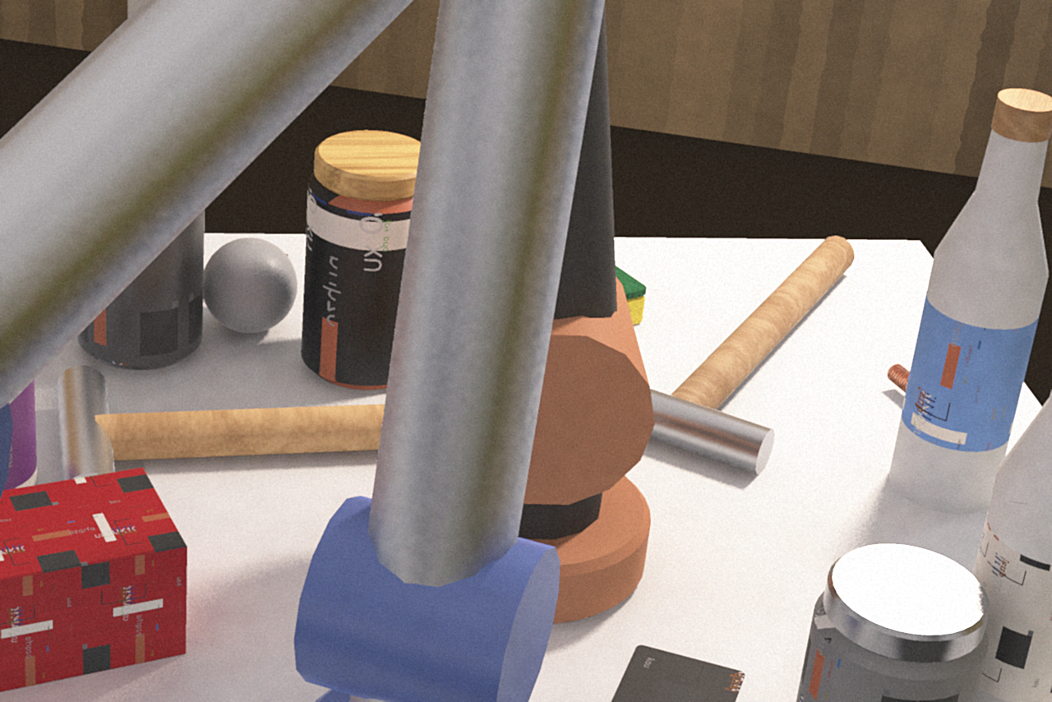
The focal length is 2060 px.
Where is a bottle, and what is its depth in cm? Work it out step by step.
Pixel: (978, 322)
Edges: (934, 509), (1032, 90)
Apparent span = √((1032 - 934)² + (509 - 90)²) = 430 px
Actual span ≈ 23.5 cm
Distance = focal length · actual span / apparent span = 2060 · 23.5 / 430 = 112.6 cm
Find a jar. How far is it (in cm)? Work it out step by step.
Pixel: (896, 630)
Edges: (811, 623), (985, 623)
Apparent span = 985 - 811 = 174 px
Actual span ≈ 7.3 cm
Distance = focal length · actual span / apparent span = 2060 · 7.3 / 174 = 86.4 cm
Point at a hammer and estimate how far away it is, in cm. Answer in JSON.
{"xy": [736, 360], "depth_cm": 121.1}
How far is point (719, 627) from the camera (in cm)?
101.6
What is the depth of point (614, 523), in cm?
102.6
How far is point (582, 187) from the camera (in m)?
0.922
